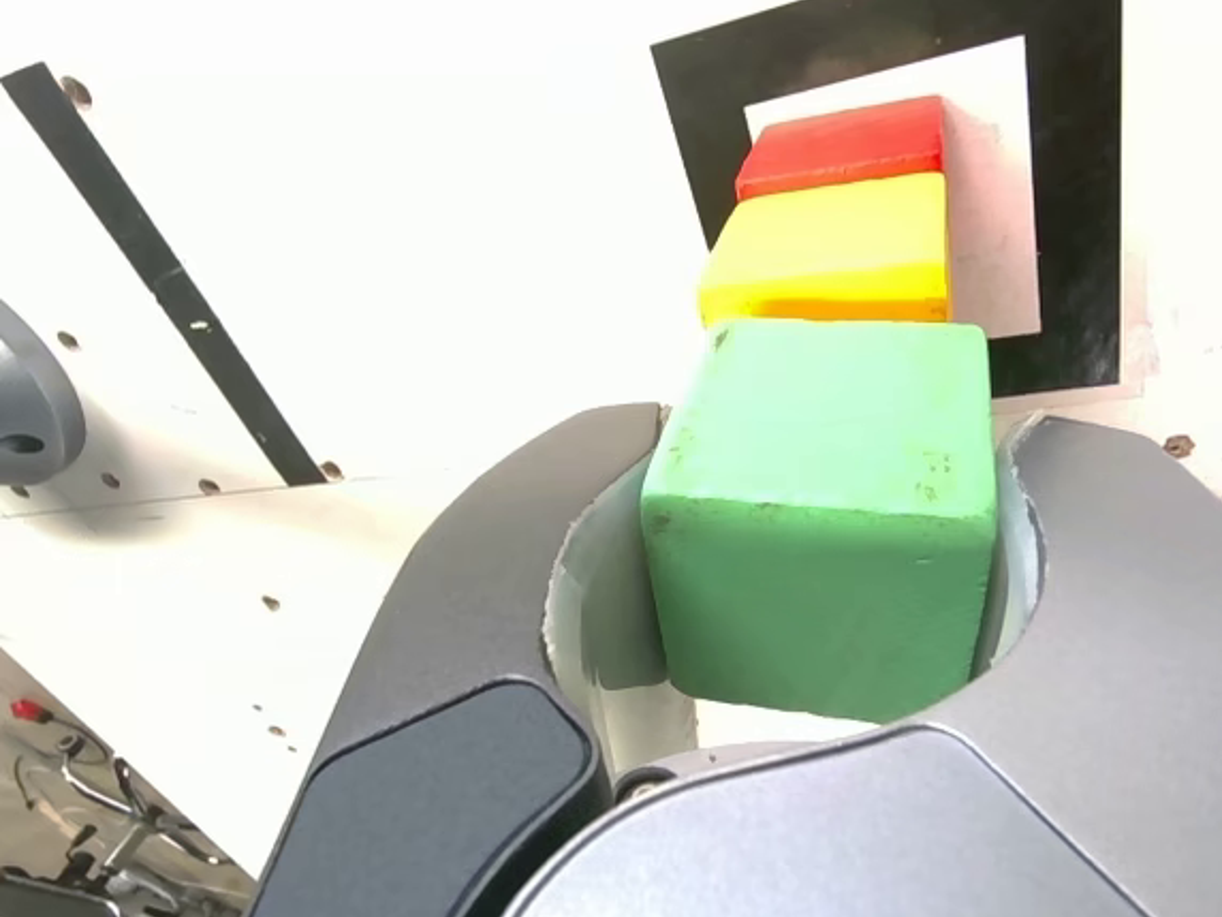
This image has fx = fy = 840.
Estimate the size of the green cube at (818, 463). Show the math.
Real span ≈ 5.3 cm
Endpoints: (818, 323), (818, 712)
Apparent span = 712 - 323 = 389 px
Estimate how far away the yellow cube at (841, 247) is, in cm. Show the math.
Real span ≈ 4.0 cm
Endpoints: (714, 249), (946, 247)
Apparent span = √((946 - 714)² + (249 - 247)²) = 232 px
Distance = focal length · real span / apparent span = 840 · 4.0 / 232 = 14.5 cm
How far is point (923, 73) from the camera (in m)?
0.181
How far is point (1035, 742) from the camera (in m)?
0.061
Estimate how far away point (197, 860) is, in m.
2.653
